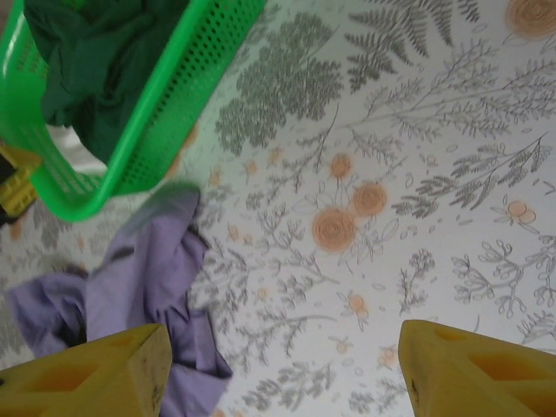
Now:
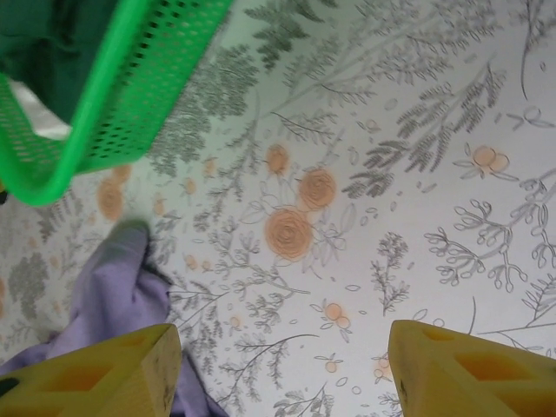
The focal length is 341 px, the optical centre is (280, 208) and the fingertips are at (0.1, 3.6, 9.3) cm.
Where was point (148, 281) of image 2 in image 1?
[190, 240]
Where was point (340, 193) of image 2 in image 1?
[388, 207]
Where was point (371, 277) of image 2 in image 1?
[397, 282]
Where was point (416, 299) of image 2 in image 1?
[431, 307]
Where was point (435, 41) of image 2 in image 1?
[502, 109]
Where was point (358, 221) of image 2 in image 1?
[398, 234]
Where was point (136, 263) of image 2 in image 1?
[186, 222]
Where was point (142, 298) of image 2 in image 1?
[182, 253]
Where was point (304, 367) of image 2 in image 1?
[316, 344]
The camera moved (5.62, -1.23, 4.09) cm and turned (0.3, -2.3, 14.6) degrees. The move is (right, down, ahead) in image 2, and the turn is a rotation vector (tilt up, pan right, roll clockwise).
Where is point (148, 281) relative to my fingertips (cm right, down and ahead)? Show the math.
In image 1: (190, 240)
Lens distortion: small
Without the rotation = (190, 240) rotated by (-0.3, 2.3, -14.6) degrees = (215, 261)
Shift in x = 215 - 148 = 67 px
Pixels from centre = 215 - 280 = -65 px
Depth = (focal length · move right - pixels from centre · move ahead) / shift = (341 · 5.62 - (-65) · 4.09) / 67 = (1916.42 - (-265.85)) / 67 = 2182.27 / 67 = 32.6 cm
Right of the camera = (x - centre x) · depth / focal length = (148 - 280) · 32.6 / 341 = -12.6 cm
Down from the camera = (y - centre y) · depth / focal length = (281 - 208) · 32.6 / 341 = 7.0 cm
From the fingertips = (right, down, depth) - fingertips = (-12.6, 7.0, 32.6) - (0.1, 3.6, 9.3) = (-12.7, 3.4, 23.3) cm
Between the fingers? no
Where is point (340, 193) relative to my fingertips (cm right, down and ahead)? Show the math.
In image 1: (388, 207)
Lens distortion: small
Without the rotation = (388, 207) rotated by (-0.3, 2.3, -14.6) degrees = (400, 179)
Shift in x = 400 - 340 = 60 px
Pixels from centre = 400 - 280 = 120 px
Depth = (focal length · move right - pixels from centre · move ahead) / shift = (341 · 5.62 - 120 · 4.09) / 60 = (1916.42 - 490.8) / 60 = 1425.62 / 60 = 23.8 cm
Right of the camera = (x - centre x) · depth / focal length = (340 - 280) · 23.8 / 341 = 4.2 cm
Down from the camera = (y - centre y) · depth / focal length = (193 - 208) · 23.8 / 341 = -1.0 cm
From the fingertips = (right, down, depth) - fingertips = (4.2, -1.0, 23.8) - (0.1, 3.6, 9.3) = (4.1, -4.6, 14.5) cm
Between the fingers? no
